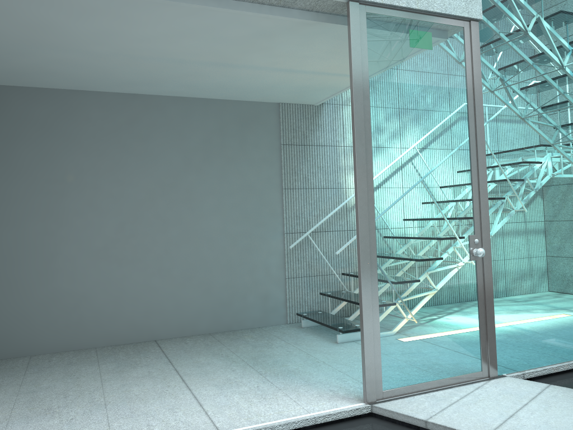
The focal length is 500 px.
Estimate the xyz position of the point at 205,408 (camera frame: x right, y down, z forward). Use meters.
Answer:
(-0.41, 1.05, 2.49)

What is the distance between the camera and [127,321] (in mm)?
3923

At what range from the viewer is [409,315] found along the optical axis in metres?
2.60

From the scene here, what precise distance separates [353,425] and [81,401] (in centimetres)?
145

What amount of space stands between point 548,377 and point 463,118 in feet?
5.30

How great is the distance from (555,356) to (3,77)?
407 centimetres

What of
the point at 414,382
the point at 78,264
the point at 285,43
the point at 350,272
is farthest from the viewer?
the point at 350,272

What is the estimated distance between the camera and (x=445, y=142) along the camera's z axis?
9.04 feet

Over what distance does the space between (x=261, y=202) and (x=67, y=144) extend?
1.64 meters

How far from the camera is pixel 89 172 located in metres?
3.88

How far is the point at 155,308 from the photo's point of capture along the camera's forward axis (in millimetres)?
4009

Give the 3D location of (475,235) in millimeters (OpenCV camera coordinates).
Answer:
(1069, 215, 2799)

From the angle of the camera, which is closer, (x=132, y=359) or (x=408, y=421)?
(x=408, y=421)

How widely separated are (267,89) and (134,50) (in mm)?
1283

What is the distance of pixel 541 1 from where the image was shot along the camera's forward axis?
3.11m

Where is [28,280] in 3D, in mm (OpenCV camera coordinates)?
(-1910, 613, 3667)

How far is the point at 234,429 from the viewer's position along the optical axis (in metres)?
2.22

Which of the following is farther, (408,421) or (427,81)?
(427,81)

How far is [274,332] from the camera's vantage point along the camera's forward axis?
13.5 ft

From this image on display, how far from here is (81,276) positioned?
381 centimetres

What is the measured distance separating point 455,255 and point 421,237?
250 mm

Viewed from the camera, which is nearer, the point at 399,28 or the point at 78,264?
the point at 399,28

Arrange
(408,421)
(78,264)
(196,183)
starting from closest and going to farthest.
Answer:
(408,421)
(78,264)
(196,183)
